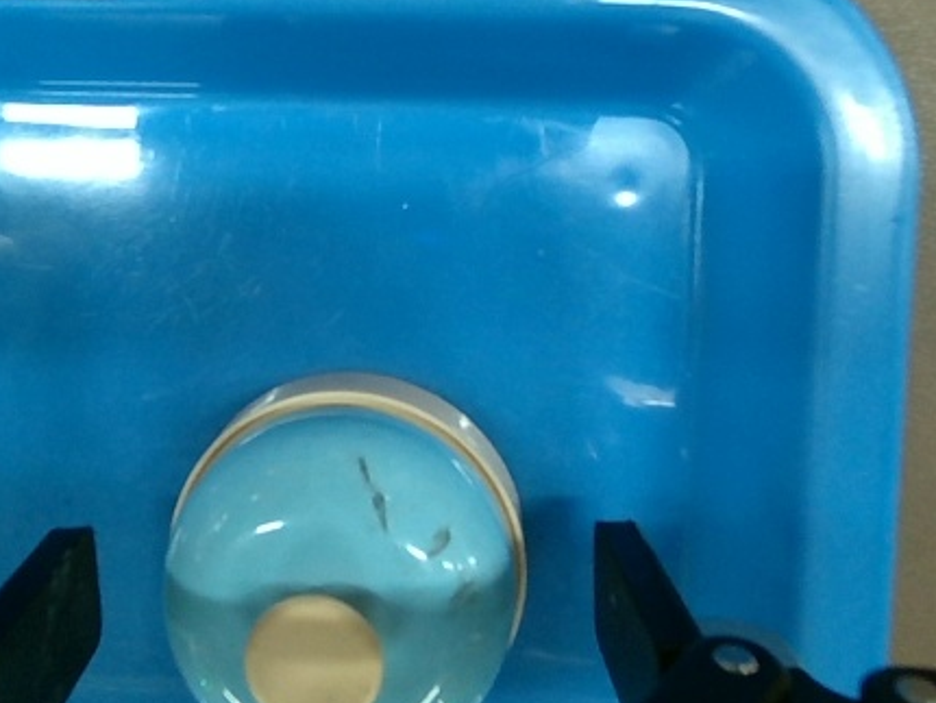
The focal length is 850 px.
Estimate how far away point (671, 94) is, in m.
0.143
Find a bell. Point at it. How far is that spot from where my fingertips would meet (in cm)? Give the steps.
Where the fingertips would meet: pixel (345, 538), depth ~ 16.4 cm
Bell: pixel (347, 569), depth ~ 12.5 cm
Ahead = object depth - fingertip depth = 12.5 - 16.4 = -3.9 cm
Right of the fingertips ~ 0.3 cm
Down from the fingertips ~ -0.9 cm
Total distance = sqrt(ahead**2 + right**2 + down**2) = sqrt((-3.9)**2 + 0.3**2 + (-0.9)**2) = 4.0 cm
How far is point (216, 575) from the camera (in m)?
0.129
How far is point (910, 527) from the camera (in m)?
0.156
